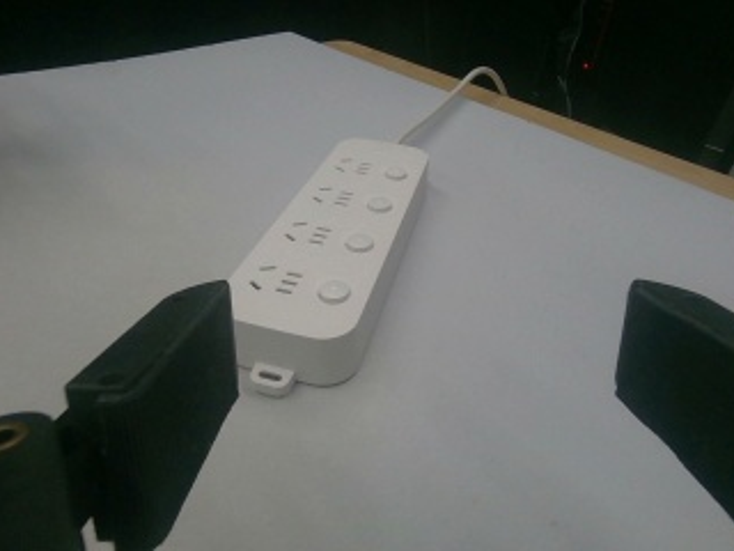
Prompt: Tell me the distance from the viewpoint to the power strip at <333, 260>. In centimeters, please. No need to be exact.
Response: Roughly 25 cm from the viewpoint.

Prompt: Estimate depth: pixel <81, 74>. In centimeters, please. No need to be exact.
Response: Depth: 53 cm.

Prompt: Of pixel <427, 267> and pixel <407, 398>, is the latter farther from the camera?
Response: No

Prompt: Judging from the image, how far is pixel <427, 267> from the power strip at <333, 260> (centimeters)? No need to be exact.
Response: The distance is about 7 cm.

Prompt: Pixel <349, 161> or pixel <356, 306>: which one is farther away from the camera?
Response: That would be pixel <349, 161>.

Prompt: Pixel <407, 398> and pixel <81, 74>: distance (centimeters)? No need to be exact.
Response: Approximately 52 cm.

